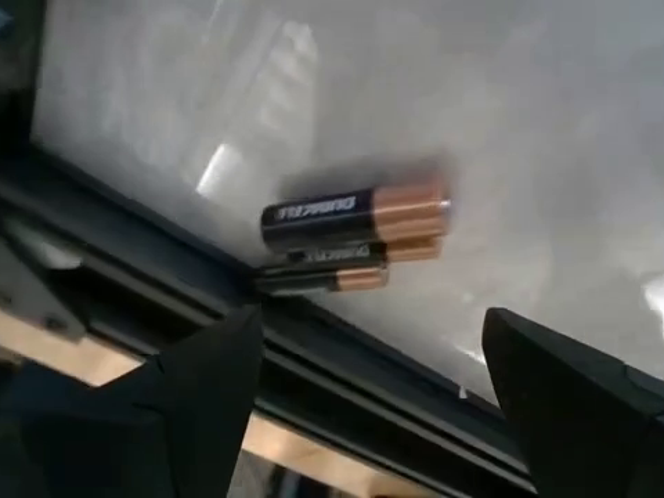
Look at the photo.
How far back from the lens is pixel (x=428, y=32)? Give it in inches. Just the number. 3.5
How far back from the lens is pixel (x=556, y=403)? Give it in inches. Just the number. 3.0
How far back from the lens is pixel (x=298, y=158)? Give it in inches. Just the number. 4.6
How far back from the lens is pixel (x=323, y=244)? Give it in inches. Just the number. 4.6
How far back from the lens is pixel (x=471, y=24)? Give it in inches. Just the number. 3.3
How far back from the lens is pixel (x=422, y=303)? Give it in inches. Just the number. 5.9
